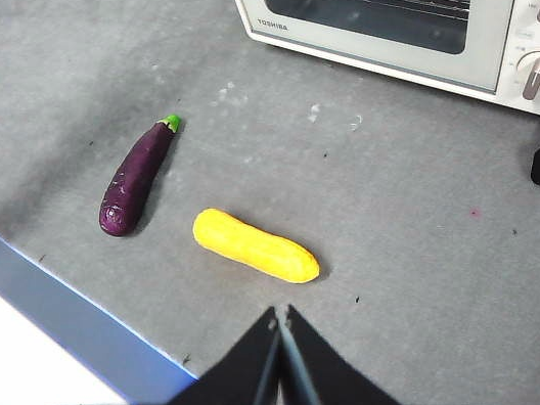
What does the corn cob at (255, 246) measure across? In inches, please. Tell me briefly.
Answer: The real-world width of the corn cob at (255, 246) is close to 1.4 inches.
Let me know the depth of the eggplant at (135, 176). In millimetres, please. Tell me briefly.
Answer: The eggplant at (135, 176) lies at roughly 486 millimetres from the camera.
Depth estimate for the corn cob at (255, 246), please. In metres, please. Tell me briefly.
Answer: Along the camera's viewing axis, the corn cob at (255, 246) is 0.412 metres out.
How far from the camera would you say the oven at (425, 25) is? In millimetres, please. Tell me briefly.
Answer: Measured from the camera, the oven at (425, 25) is 412 millimetres away.
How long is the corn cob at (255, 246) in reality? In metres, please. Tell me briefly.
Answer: The span of the corn cob at (255, 246) along its longest direction is 0.129 metres.
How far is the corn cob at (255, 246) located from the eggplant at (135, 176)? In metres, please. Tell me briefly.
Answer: From the corn cob at (255, 246) to the eggplant at (135, 176) it is 0.166 metres.
